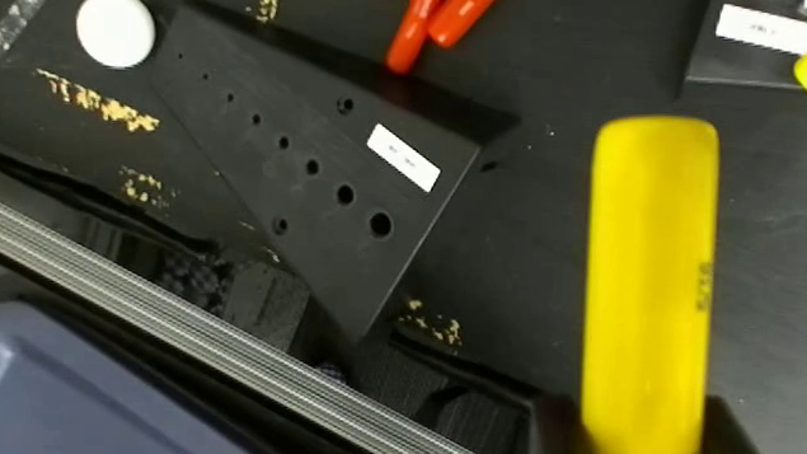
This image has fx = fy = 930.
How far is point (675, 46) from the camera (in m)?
0.446
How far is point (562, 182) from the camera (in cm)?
48.1
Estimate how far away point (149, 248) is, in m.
0.565
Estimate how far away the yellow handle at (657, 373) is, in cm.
14.6
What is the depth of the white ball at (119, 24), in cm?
50.3
